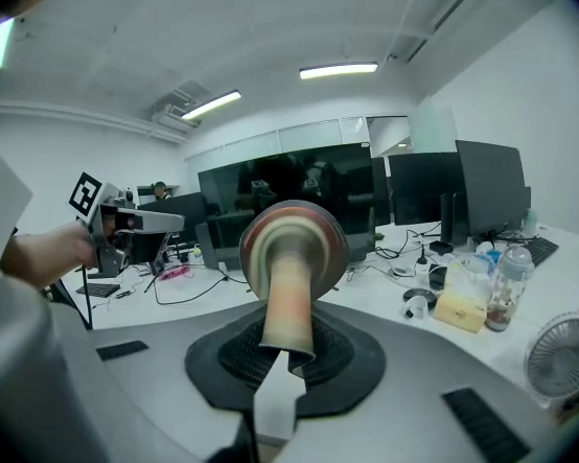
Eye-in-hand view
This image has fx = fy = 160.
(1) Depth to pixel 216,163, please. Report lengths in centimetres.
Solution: 310.2 cm
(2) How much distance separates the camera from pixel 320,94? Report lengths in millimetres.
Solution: 2371 mm
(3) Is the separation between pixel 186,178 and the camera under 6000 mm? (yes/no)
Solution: yes
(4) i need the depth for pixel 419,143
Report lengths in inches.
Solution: 83.9 in
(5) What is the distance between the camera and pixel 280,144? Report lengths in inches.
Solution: 109.4 in
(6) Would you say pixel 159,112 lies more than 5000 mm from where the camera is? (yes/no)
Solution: no
